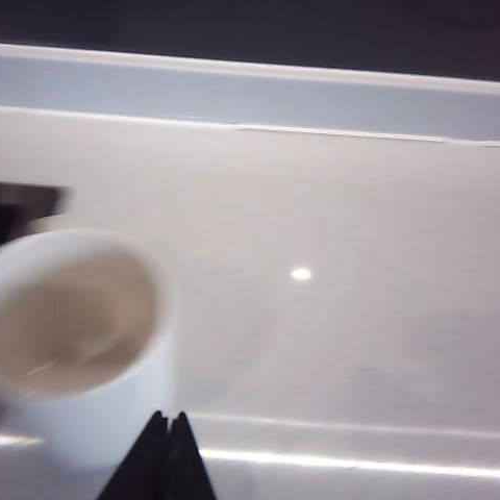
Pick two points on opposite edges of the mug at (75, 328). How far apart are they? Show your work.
Real size ~ 8.2 cm
Edge pixels: (11, 410), (140, 247)
Size in the image = sqrt((140 - 11)**2 + (410 - 247)**2) = 208 px
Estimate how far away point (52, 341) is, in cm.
24.9
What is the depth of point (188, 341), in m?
0.286
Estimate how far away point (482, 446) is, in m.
0.254
